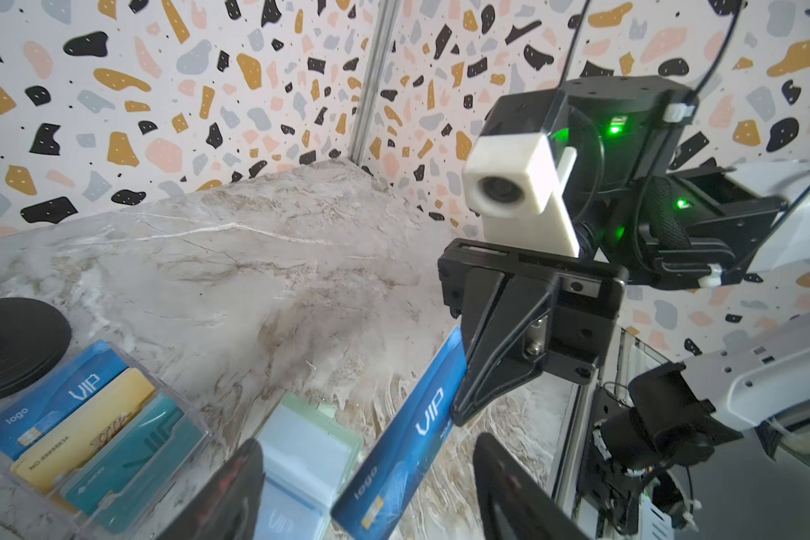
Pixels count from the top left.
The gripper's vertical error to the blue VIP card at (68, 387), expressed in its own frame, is 0.101 metres down.
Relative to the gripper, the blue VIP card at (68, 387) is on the left.
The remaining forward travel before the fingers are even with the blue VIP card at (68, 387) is 0.135 metres.
